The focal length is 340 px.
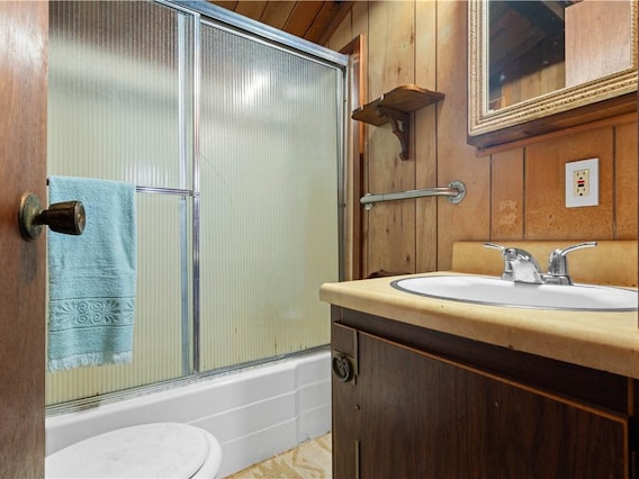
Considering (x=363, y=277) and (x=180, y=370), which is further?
(x=363, y=277)

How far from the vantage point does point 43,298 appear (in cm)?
46

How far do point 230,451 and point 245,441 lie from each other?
61mm

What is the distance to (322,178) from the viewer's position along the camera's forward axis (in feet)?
5.10

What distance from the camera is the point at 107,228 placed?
3.42 ft

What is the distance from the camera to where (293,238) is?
145 centimetres

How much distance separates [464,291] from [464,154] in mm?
483

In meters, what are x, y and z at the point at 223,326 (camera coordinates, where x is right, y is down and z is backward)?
(-0.35, 0.32, -1.28)

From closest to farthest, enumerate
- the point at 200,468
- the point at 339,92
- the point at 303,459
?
1. the point at 200,468
2. the point at 303,459
3. the point at 339,92

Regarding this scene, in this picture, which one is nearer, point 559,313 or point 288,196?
point 559,313

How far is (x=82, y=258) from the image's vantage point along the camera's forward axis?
3.32 ft

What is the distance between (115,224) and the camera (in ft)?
3.48

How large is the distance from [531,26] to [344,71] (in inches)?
33.9

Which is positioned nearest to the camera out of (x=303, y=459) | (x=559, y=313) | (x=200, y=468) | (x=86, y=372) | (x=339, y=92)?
(x=559, y=313)

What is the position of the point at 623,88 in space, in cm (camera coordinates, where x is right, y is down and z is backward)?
(65, -32, -70)

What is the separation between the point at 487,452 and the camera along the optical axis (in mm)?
449

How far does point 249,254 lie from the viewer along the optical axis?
134 centimetres

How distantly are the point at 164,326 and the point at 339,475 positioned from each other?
0.76 meters

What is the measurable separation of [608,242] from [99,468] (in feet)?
4.18

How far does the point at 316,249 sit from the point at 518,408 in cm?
114

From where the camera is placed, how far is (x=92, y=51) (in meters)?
1.07

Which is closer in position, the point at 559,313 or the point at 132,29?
the point at 559,313

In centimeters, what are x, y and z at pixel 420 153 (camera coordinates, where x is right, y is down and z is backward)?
(37, -32, -124)
